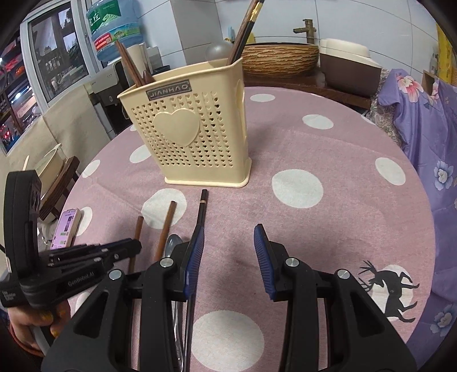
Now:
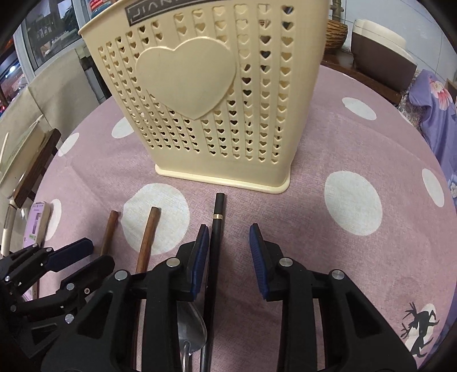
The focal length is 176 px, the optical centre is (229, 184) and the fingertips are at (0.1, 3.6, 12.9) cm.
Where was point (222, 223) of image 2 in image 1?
[205, 205]
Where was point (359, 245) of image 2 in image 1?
[300, 214]
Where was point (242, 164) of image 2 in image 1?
[215, 171]
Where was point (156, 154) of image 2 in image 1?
[165, 169]
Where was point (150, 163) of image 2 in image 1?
[161, 177]
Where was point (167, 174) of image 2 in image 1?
[173, 182]
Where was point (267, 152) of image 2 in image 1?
[225, 161]
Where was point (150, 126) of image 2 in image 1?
[161, 152]
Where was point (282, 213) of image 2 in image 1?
[242, 197]
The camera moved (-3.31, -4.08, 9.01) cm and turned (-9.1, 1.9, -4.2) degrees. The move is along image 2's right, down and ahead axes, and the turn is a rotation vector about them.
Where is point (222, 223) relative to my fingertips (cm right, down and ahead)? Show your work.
Match in image 1: (205, 205)
Lens distortion: small
With the camera's turn undone = (205, 205) rotated by (9.1, -1.9, 4.2) degrees = (199, 175)
Shift in y = 175 - 223 = -48 px
Pixels from centre = 175 - 184 = -9 px
Depth = (focal length * move down - pixels from centre * move ahead) / shift = (176 * (-4.08) - (-9) * 9.01) / (-48) = (-718.08 - (-81.09)) / (-48) = -636.99 / (-48) = 13.3 cm
Right of the camera = (x - centre x) * depth / focal length = (222 - 229) * 13.3 / 176 = -0.5 cm
Down from the camera = (y - centre y) * depth / focal length = (223 - 184) * 13.3 / 176 = 2.9 cm
From the fingertips = (right, down, depth) - fingertips = (-0.5, 2.9, 13.3) - (0.1, 3.6, 12.9) = (-0.6, -0.7, 0.4) cm
Between the fingers? maybe
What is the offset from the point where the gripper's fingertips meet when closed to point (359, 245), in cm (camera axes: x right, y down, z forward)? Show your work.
Match in image 1: (300, 214)
Lens distortion: too large to triangulate
Depth by eye ≈ 11.0 cm
Right of the camera ≈ 10.8 cm
Down from the camera ≈ 5.0 cm
From the fingertips = (right, down, depth) - fingertips = (10.8, 5.0, 11.0) - (0.1, 3.6, 12.9) = (10.7, 1.4, -1.9) cm
Between the fingers? no
